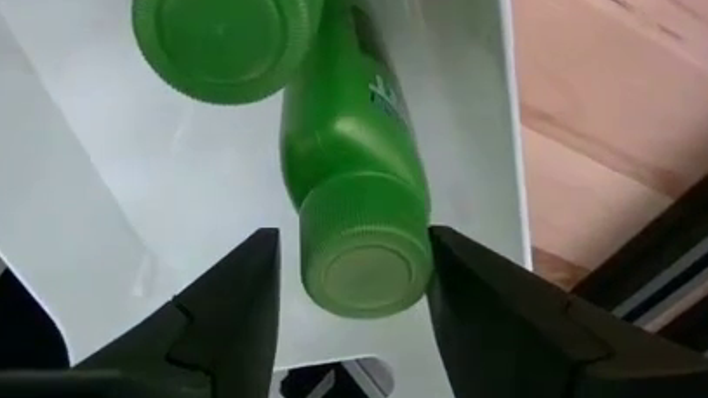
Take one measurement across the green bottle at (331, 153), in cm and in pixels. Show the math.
True span ≈ 2.4 cm
Endpoints: (283, 162), (413, 139)
Span in pixels = sqrt((413 - 283)^2 + (162 - 139)^2) = 132 px
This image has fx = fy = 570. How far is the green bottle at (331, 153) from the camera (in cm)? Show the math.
Distance from the camera = focal length * true span / span in pixels = 570 * 2.4 / 132 = 10.4 cm
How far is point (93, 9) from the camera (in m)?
0.171
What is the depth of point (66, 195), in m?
0.183
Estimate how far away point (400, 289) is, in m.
0.094
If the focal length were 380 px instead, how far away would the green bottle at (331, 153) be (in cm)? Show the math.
Distance from the camera = focal length * true span / span in pixels = 380 * 2.4 / 132 = 6.9 cm
